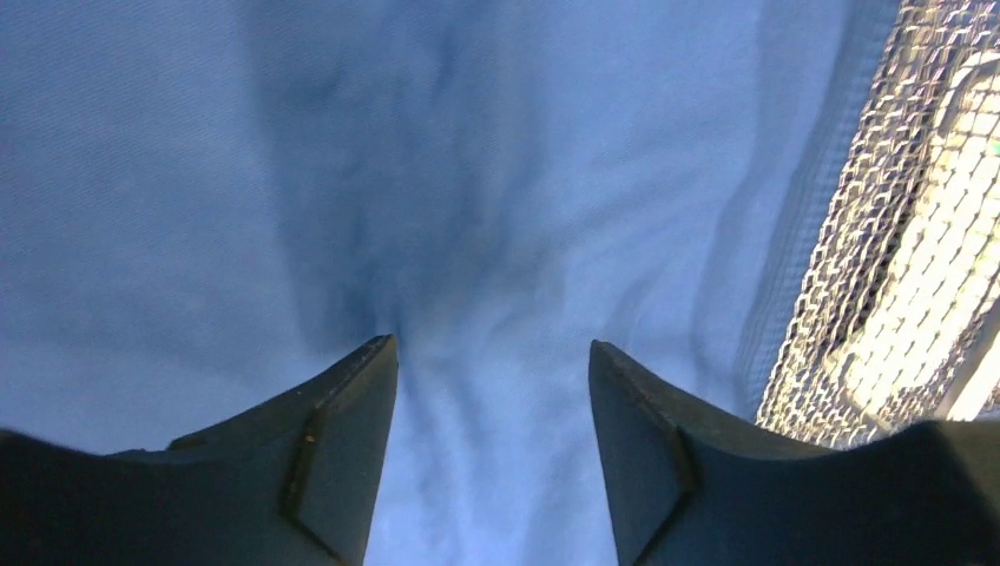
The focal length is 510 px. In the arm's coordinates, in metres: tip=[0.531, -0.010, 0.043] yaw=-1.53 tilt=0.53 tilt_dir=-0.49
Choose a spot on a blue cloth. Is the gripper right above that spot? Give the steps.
Blue cloth: pixel (505, 179)
Spot straight below the gripper: (479, 325)
Gap right in the picture ≈ 0.008 m
Gap up in the picture ≈ 0.046 m
Picture right, in the arm's axes = (cos(yaw), sin(yaw)) = (cos(-1.53), sin(-1.53)) = (0.041, -0.999)
Picture up, in the arm's axes = (-sin(yaw), cos(yaw)) = (0.999, 0.041)
Move = gap right × picture right + gap up × picture up = 0.008 × (0.041, -0.999) + 0.046 × (0.999, 0.041) = (0.046, -0.006) m
Goal = tip + move = (0.531, -0.010) + (0.046, -0.006) = (0.577, -0.016) m
Distance to move = √(0.046² + (-0.006)²) = 0.046 m
Lined up (within 0.02 m)? 0.046 ≥ 0.02, so no
